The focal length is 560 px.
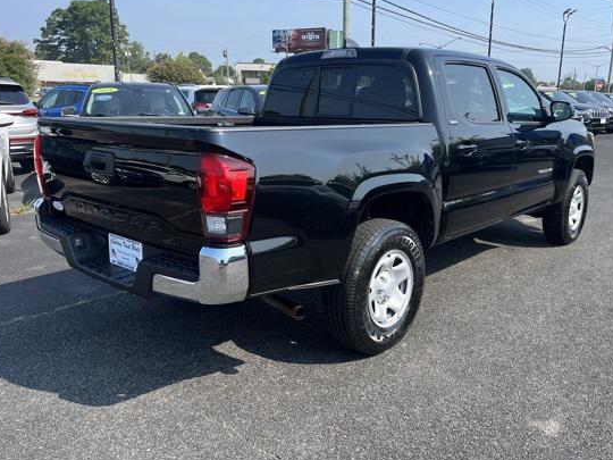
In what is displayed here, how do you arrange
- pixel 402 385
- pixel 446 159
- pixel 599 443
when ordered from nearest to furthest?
pixel 599 443 → pixel 402 385 → pixel 446 159

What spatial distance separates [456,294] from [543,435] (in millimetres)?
1915

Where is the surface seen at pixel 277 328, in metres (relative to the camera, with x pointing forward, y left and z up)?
(3.91, 0.20, -0.69)

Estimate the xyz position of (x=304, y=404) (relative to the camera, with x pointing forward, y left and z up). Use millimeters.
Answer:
(2974, 8, -930)

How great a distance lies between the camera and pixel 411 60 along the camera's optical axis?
3.90 meters

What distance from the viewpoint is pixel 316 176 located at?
9.77 ft

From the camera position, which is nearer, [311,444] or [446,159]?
[311,444]

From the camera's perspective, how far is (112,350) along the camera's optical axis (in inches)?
141

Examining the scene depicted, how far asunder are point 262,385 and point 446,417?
102cm

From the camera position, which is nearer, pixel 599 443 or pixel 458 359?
pixel 599 443

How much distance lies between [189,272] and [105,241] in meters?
0.94

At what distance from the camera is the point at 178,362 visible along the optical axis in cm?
344

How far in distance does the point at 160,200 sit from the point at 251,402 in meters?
1.18

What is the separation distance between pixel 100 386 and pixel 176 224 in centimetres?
106

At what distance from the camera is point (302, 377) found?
326 centimetres

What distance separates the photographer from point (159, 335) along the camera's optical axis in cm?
380

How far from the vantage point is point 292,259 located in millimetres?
2959

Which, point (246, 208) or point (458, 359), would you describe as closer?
point (246, 208)

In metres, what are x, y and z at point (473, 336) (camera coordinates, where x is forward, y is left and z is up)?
(3.77, -1.15, -0.73)

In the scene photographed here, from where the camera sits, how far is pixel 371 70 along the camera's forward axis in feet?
13.5

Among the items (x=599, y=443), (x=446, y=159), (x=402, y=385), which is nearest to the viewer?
(x=599, y=443)

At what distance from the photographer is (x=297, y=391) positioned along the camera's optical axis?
3106mm

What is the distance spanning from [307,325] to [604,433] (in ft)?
6.47
